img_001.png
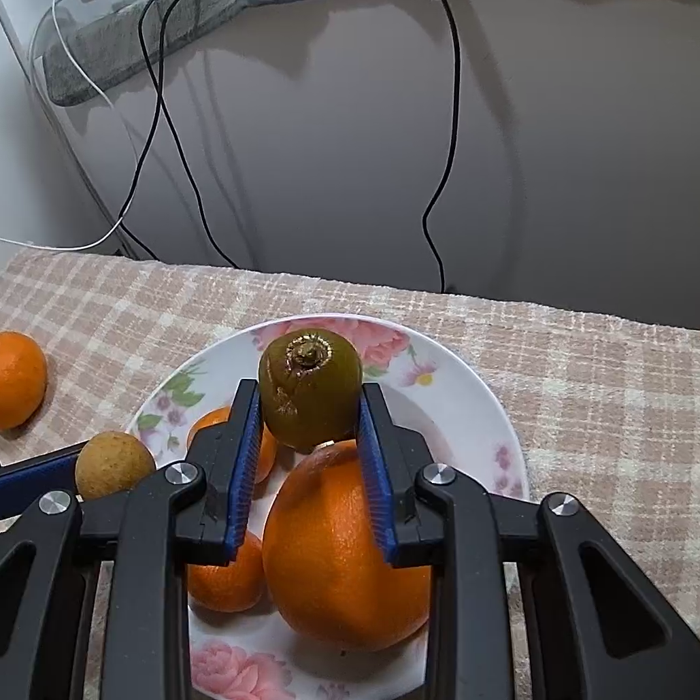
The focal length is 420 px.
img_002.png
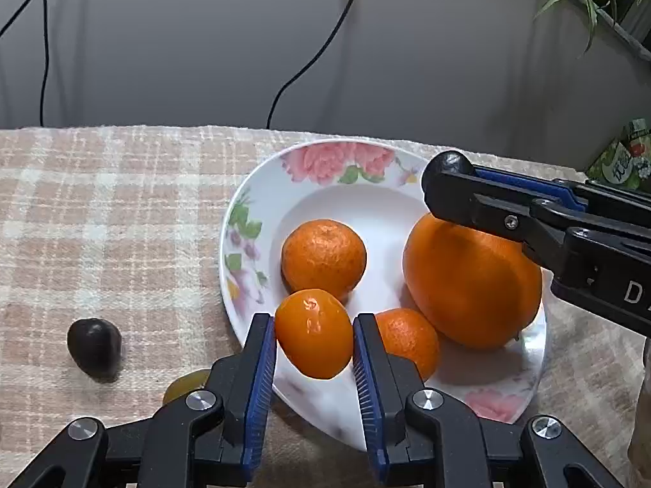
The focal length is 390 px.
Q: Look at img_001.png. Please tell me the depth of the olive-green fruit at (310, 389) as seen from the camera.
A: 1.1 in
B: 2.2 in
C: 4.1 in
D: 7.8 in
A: C
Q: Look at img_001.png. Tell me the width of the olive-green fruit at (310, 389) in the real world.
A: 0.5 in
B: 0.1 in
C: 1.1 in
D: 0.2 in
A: C
